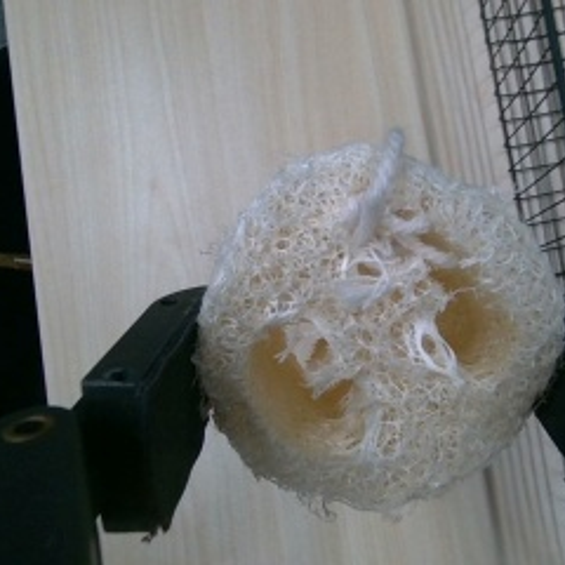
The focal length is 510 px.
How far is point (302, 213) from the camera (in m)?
0.068
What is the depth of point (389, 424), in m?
0.071
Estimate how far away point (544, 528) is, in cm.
23.5
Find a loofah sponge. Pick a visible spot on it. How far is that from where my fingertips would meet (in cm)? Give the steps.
Where the fingertips would meet: pixel (361, 321), depth ≈ 11.2 cm
Loofah sponge: pixel (382, 335), depth ≈ 6.9 cm
Forward = object depth − fingertip depth = 6.9 − 11.2 = -4.3 cm
Right of the fingertips ≈ -0.1 cm
Down from the fingertips ≈ -0.1 cm
Distance = √(forward² + right² + down²) = √((-4.3)² + (-0.1)² + (-0.1)²) = 4.3 cm
